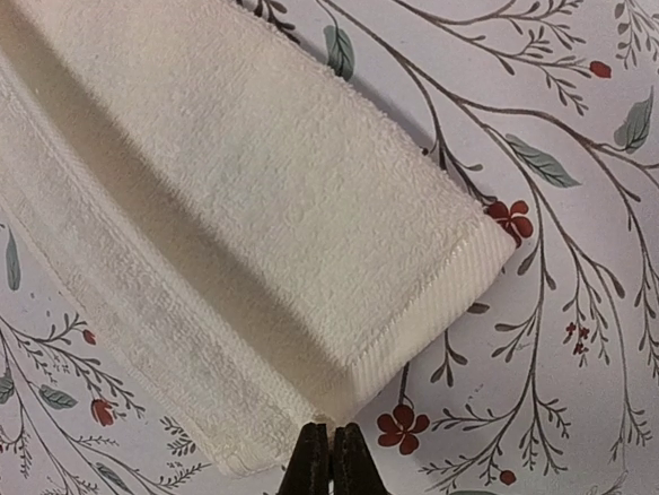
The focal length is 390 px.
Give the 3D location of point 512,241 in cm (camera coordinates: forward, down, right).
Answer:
(10.6, -0.2, 5.5)

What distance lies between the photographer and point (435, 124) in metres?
0.109

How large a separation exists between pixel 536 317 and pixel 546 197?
3.8cm

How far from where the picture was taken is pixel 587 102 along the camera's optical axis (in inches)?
4.10

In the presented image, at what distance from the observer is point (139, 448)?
4.97 inches

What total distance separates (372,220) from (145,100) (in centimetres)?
8.3

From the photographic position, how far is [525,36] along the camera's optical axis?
104 millimetres

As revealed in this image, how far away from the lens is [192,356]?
10.9 centimetres

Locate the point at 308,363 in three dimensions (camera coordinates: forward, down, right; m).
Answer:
(0.107, 0.033, -0.006)

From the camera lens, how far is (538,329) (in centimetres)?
11.1

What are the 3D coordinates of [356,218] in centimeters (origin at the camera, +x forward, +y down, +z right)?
(10.7, -0.8, 0.7)

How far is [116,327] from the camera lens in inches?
4.54

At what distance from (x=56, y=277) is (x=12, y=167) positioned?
0.048 metres

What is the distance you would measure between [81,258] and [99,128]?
0.146ft

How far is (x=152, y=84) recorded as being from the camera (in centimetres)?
10.9

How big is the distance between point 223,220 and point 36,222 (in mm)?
80

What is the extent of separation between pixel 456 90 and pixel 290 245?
6.9 centimetres

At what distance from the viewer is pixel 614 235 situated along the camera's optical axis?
107 millimetres
